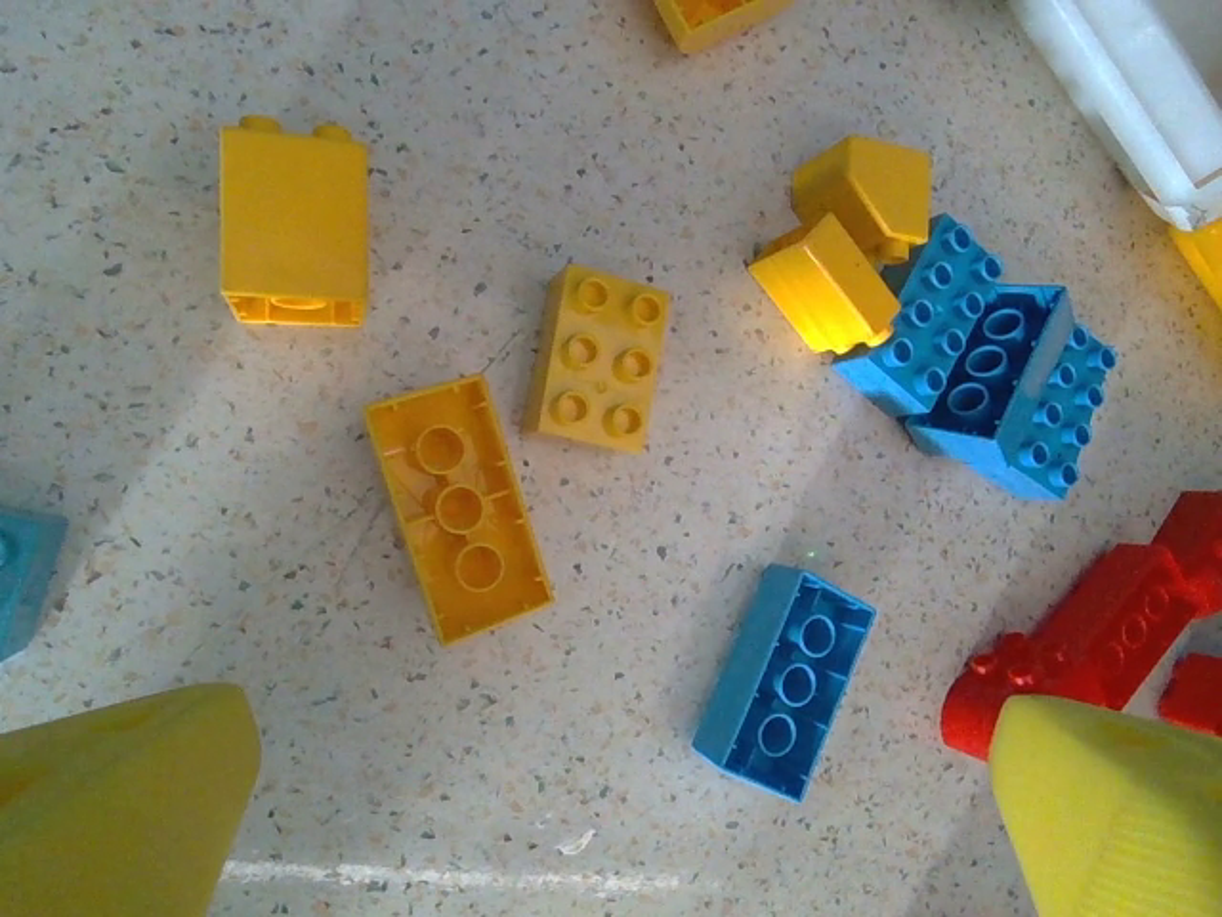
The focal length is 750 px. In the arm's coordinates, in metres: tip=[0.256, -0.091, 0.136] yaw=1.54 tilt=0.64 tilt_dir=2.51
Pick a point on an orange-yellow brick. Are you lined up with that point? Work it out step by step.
Orange-yellow brick: pixel (459, 507)
Going straight down, the gripper lands at: (463, 608)
Error right in the image: about -0.001 m
Error up in the image: about 0.026 m
Image right, in the arm's axes = (cos(yaw), sin(yaw)) = (cos(1.54), sin(1.54)) = (0.031, 1.000)
Image up, in the arm's axes = (-sin(yaw), cos(yaw)) = (-1.000, 0.031)
Move = error right * image right + error up * image up = -0.001 * (0.031, 1.000) + 0.026 * (-1.000, 0.031) = (-0.026, 0.000) m
New position = tip + move = (0.256, -0.091) + (-0.026, 0.000) = (0.230, -0.091) m
Length of the move = sqrt((-0.026)^2 + 0.000^2) = 0.026 m
Lined up (within 0.02 m)? 0.026 >= 0.02, so no
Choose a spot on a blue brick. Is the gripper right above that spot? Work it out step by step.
Blue brick: pixel (785, 679)
Going straight down, the gripper lands at: (463, 608)
Error right in the image: about 0.101 m
Error up in the image: about -0.029 m
Image right, in the arm's axes = (cos(yaw), sin(yaw)) = (cos(1.54), sin(1.54)) = (0.031, 1.000)
Image up, in the arm's axes = (-sin(yaw), cos(yaw)) = (-1.000, 0.031)
Move = error right * image right + error up * image up = 0.101 * (0.031, 1.000) + (-0.029) * (-1.000, 0.031) = (0.032, 0.100) m
New position = tip + move = (0.256, -0.091) + (0.032, 0.100) = (0.288, 0.009) m
Length of the move = sqrt(0.032^2 + 0.100^2) = 0.105 m
Lined up (within 0.02 m)? 0.105 >= 0.02, so no
